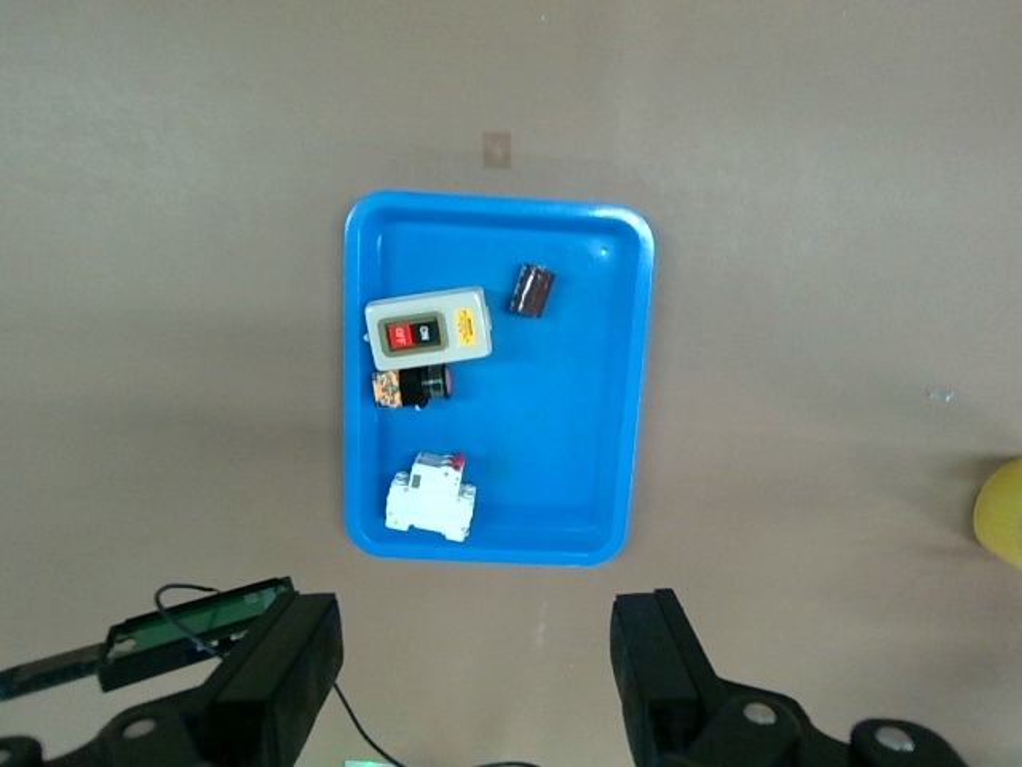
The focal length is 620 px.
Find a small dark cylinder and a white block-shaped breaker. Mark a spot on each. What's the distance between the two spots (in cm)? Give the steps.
Small dark cylinder: pixel (534, 290), depth ~ 53.9 cm
White block-shaped breaker: pixel (433, 500), depth ~ 56.3 cm
Difference in the image plane ~ 20.8 cm
Depth difference = 56.3 - 53.9 = 2.4 cm
Total distance = sqrt(difference in the image plane**2 + depth difference**2) = sqrt(20.8**2 + 2.4**2) = 20.9 cm
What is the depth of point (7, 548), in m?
0.605
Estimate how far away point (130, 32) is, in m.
0.506
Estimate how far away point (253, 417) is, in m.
0.581
